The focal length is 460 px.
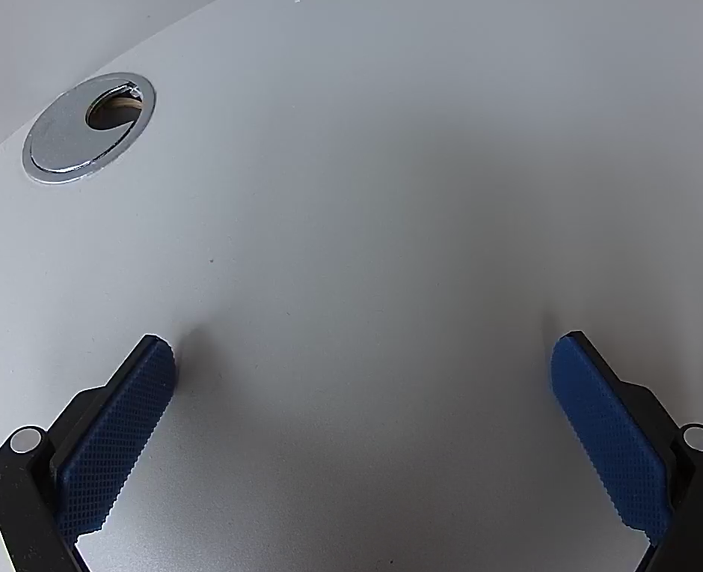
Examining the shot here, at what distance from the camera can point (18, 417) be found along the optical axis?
0.107 meters

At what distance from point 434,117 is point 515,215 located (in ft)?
0.160

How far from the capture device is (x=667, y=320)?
0.388 ft

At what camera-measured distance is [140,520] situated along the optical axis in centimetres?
9.7

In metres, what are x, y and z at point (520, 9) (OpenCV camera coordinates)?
(0.088, -0.141, 0.197)

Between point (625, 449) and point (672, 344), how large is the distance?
63 millimetres

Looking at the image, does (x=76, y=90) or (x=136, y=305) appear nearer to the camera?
(x=136, y=305)

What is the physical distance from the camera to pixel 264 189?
0.143 m

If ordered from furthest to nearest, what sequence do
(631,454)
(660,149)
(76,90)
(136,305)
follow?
(76,90)
(660,149)
(136,305)
(631,454)

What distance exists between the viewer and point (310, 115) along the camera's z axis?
158 mm

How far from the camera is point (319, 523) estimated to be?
98 mm

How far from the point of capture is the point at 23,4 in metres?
0.132

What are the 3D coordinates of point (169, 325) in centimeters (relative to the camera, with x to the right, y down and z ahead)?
(-5.0, 1.2, 12.2)

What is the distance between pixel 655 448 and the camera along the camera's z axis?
0.065 meters

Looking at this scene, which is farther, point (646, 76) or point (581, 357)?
point (646, 76)

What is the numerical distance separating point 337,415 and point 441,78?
0.437ft

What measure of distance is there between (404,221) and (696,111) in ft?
0.529

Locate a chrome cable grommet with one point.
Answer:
(87,126)

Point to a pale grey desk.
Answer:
[440,120]
